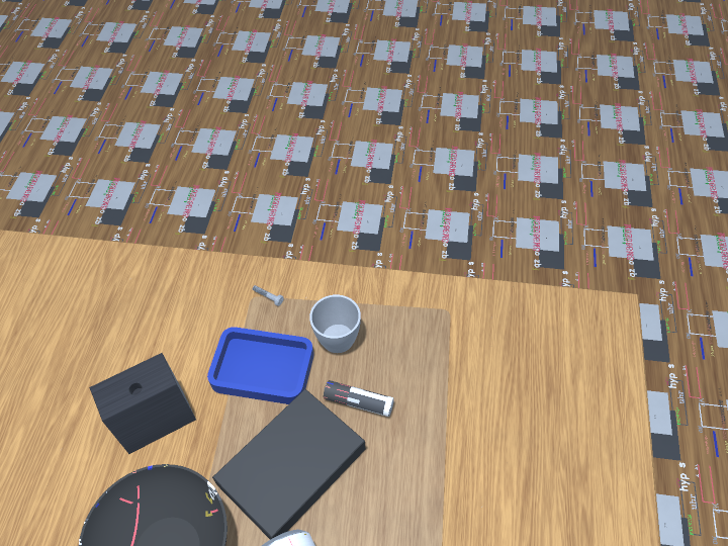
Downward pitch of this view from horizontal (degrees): 55°
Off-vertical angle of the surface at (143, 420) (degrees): 0°
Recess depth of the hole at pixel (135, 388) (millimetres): 10 mm
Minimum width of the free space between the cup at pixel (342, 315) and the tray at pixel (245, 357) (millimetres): 7 mm
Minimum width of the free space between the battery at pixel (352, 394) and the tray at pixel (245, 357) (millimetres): 20 mm
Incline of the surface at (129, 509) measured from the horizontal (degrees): 51°
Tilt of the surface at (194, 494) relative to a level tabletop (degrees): 54°
